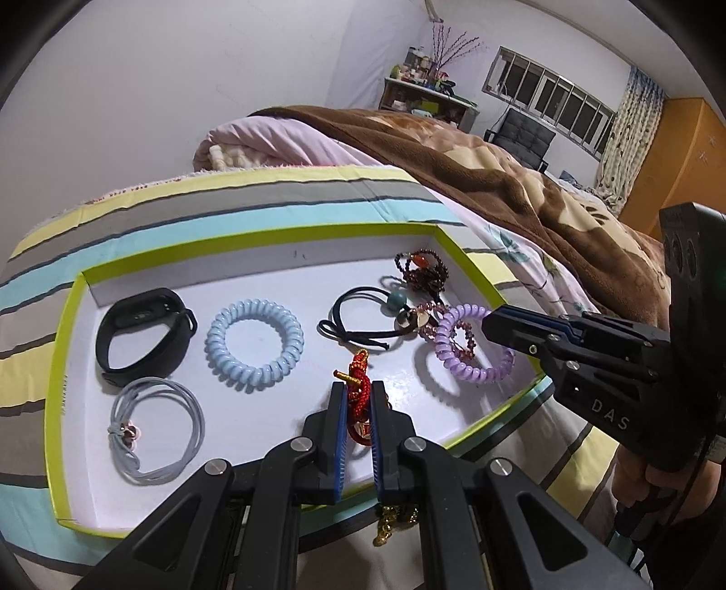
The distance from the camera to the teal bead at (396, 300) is 184 millimetres.
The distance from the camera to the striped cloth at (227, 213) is 223 millimetres.
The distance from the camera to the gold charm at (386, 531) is 101 millimetres.
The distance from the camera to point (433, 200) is 335 millimetres.
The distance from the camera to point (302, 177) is 297 millimetres.
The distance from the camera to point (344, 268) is 207 millimetres.
